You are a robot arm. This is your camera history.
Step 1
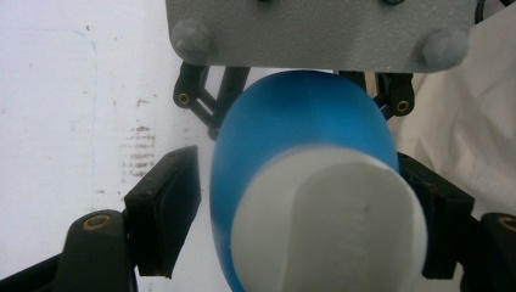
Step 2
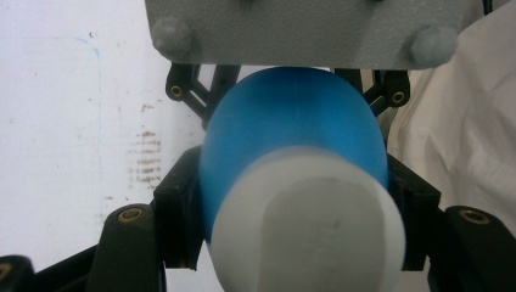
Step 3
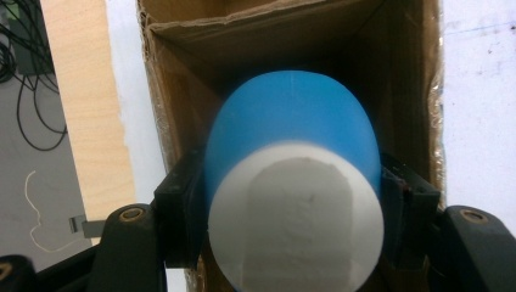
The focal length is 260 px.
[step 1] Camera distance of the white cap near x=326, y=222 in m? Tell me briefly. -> Depth: 0.057 m.
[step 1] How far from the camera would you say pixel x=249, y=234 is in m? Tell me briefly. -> Depth: 0.060 m.
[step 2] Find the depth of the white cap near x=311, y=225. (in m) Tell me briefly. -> Looks like 0.058 m.
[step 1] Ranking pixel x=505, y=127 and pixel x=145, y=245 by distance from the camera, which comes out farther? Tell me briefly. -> pixel x=505, y=127
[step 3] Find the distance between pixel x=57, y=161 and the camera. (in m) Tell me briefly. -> The camera is 1.142 m from pixel x=57, y=161.
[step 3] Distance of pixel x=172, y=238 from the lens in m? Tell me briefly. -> Around 0.072 m.
